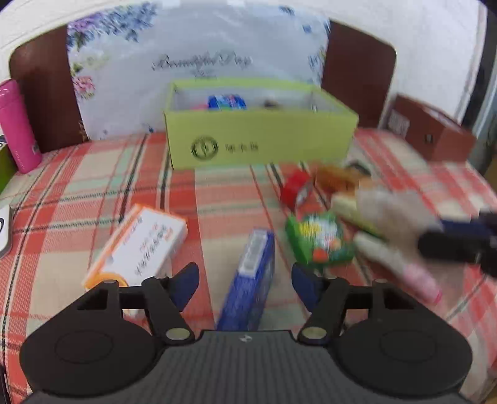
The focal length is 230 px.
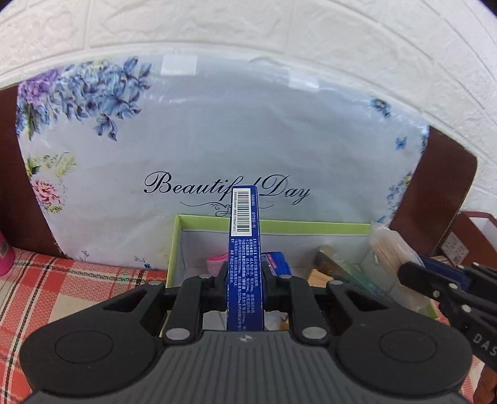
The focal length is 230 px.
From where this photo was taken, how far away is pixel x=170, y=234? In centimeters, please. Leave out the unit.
26.1
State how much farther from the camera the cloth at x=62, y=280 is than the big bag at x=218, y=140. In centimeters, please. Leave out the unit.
3.4
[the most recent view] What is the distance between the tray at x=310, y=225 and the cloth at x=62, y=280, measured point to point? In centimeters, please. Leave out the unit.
34.1
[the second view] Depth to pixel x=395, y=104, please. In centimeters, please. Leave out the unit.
20.2
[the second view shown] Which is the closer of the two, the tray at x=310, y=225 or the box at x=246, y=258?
box
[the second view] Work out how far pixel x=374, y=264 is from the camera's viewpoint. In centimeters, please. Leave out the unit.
29.5
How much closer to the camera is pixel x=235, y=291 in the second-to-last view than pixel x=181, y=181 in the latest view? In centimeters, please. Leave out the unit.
9.5
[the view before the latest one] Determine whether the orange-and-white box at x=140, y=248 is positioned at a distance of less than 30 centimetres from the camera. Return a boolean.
true
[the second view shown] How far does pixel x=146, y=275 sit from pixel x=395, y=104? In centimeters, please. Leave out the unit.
37.5
